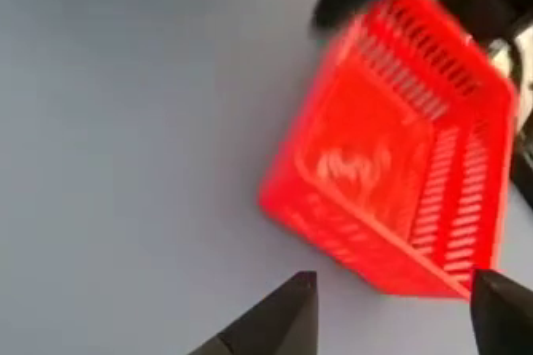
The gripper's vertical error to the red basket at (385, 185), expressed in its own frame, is 3.9 cm down.
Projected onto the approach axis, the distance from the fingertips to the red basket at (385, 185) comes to 18.5 cm.
